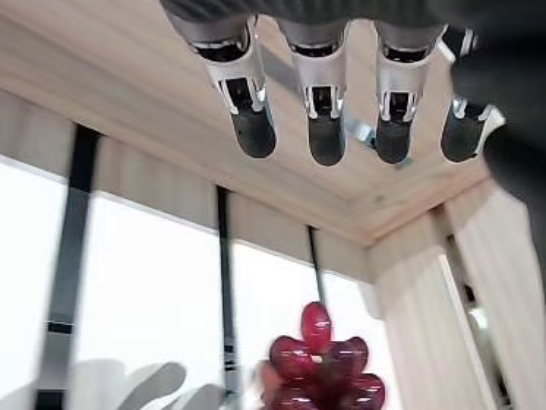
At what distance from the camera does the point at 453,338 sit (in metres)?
0.271

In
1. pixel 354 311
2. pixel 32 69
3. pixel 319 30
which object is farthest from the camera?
pixel 354 311

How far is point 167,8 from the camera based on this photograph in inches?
3.57

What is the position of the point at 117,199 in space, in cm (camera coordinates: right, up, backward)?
(-6.5, 0.1, -21.3)

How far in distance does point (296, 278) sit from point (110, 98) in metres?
0.125

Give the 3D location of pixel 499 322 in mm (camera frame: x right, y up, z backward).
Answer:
(136, -71, -253)

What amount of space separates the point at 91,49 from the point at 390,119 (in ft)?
0.429

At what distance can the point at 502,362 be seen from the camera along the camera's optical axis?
0.242 m

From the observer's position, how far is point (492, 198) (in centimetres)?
28.6

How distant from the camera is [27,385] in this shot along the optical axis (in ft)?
0.484

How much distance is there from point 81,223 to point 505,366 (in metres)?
0.227

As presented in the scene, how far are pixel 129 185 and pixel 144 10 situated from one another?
7.2cm

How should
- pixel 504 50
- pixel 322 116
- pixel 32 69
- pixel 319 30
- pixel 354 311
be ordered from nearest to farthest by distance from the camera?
pixel 504 50
pixel 319 30
pixel 322 116
pixel 32 69
pixel 354 311

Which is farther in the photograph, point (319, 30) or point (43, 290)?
point (43, 290)

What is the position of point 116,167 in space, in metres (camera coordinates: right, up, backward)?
(-0.068, 0.015, -0.223)

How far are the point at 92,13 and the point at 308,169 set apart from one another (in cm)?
12.7

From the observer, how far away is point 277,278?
0.249 meters

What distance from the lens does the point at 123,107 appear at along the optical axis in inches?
9.09

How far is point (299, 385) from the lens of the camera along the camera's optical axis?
198 mm

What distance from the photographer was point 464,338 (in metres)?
0.265

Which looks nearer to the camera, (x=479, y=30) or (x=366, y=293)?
(x=479, y=30)

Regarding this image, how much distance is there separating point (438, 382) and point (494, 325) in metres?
0.050

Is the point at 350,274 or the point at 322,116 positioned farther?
the point at 350,274
